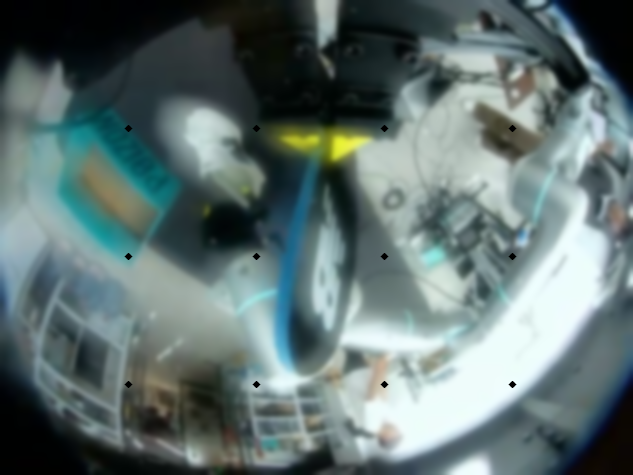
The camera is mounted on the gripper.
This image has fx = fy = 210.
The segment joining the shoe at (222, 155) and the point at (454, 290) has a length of 395 centimetres.
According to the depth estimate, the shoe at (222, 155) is 41 centimetres from the camera.
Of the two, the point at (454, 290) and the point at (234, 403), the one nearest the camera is the point at (234, 403).
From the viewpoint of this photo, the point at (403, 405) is 292 centimetres away.
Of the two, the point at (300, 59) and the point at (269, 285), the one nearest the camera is the point at (300, 59).
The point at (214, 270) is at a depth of 71 centimetres.
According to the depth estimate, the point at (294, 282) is 8 centimetres from the camera.
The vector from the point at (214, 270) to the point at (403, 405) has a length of 443 centimetres.
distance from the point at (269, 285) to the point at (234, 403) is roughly 377 centimetres
